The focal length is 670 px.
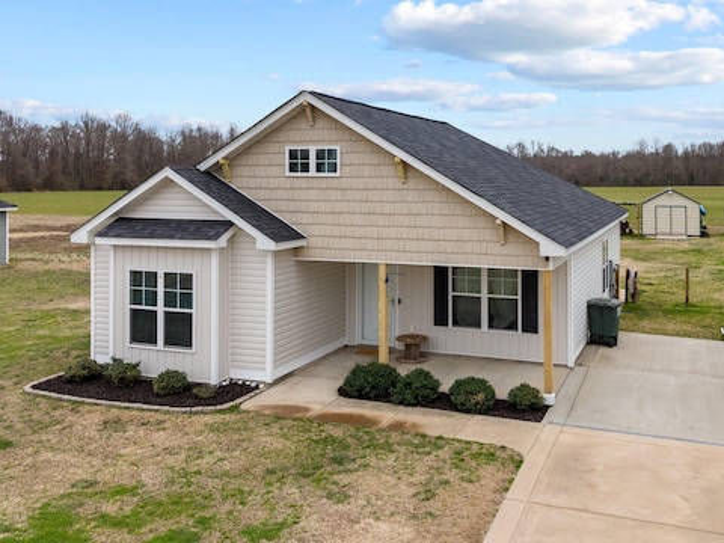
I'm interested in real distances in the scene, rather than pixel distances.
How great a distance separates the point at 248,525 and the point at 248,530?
0.32 ft

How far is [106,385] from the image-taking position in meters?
11.7

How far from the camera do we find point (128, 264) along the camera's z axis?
11.9m

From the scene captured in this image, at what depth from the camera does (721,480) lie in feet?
24.2

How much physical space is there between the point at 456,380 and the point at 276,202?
183 inches

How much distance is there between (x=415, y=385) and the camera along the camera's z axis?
10.5m

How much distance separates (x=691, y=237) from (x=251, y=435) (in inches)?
1559

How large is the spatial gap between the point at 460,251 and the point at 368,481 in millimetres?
4511

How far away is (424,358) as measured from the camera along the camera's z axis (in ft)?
43.6

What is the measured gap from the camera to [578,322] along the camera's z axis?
13086 millimetres

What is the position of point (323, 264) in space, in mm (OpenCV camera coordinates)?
(-754, -136, 13309)

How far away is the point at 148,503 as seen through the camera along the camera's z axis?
24.1ft

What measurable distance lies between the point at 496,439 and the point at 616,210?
12.6m

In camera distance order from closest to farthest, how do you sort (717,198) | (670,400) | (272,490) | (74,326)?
1. (272,490)
2. (670,400)
3. (74,326)
4. (717,198)

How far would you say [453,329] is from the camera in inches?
530

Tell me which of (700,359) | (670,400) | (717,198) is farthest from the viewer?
(717,198)

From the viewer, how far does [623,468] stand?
7822mm

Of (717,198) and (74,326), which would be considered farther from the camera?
(717,198)

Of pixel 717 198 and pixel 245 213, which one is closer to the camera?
pixel 245 213

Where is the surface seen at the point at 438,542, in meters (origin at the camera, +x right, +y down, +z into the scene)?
(0.73, 2.58, 6.30)

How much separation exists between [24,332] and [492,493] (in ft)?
43.8

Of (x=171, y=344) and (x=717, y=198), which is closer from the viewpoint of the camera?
(x=171, y=344)

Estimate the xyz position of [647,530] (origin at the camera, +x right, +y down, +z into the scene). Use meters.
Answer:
(2.80, 2.54, 6.34)
